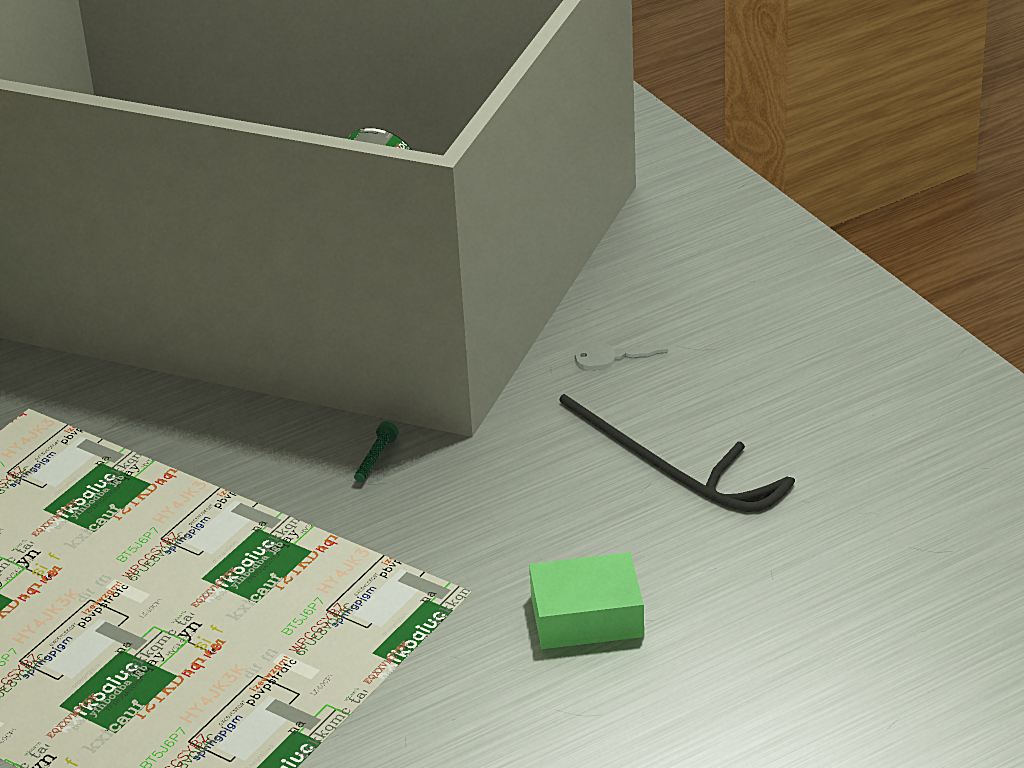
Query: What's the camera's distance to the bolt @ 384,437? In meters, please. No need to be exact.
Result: 1.4
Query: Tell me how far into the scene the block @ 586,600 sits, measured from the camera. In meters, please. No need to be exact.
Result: 1.3
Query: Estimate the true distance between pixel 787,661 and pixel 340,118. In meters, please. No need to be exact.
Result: 0.5
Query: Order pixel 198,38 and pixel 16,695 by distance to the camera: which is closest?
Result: pixel 16,695
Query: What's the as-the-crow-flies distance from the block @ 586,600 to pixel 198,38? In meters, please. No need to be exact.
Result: 0.6
